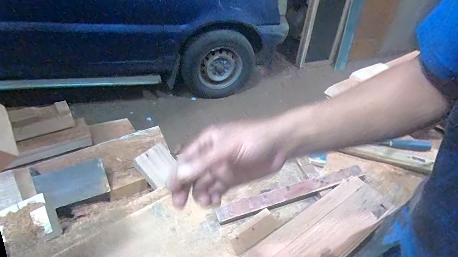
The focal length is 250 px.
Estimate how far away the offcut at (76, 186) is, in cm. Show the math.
Edge pixels: (37, 192), (105, 173)
Actual span ~ 19.4 cm
Apparent span = sqrt((105 - 37)**2 + (192 - 173)**2) = 71 px
Depth = focal length * actual span / apparent span = 250 * 19.4 / 71 = 68.3 cm
